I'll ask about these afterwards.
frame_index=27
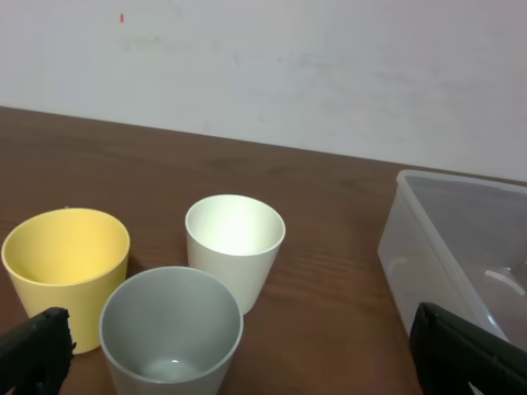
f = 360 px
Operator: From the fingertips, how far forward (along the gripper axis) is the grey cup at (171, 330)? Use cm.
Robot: 11.0 cm
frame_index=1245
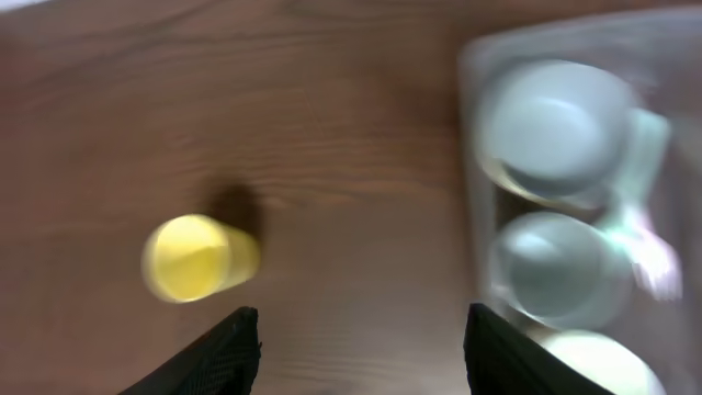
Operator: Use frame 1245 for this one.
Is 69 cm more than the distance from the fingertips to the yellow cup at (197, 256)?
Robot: yes
